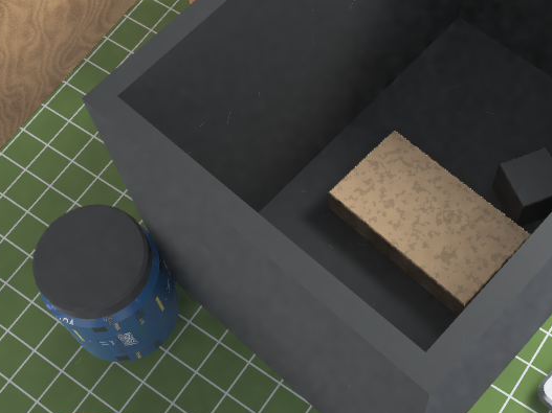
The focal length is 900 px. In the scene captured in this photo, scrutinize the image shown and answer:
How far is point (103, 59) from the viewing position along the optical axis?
68.7 cm

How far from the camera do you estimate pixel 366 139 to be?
2.083 ft

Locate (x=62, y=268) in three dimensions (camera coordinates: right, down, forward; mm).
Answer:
(-120, 35, 509)

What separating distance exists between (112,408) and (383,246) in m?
0.201

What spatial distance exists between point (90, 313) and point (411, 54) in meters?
0.300

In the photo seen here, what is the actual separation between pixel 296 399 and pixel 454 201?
0.530ft

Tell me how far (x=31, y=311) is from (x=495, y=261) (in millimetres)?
303

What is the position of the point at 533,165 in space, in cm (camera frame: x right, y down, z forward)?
(16.5, -2.6, 57.8)

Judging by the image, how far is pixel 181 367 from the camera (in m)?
0.576

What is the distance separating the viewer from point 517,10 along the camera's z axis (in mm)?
620

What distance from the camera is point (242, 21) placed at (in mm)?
447

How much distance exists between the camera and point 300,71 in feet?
1.739

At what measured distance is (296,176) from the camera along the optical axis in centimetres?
62.7

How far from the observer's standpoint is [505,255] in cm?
56.3

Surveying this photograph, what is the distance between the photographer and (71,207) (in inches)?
24.93

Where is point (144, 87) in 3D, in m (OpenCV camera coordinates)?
(-0.061, -0.055, 0.417)
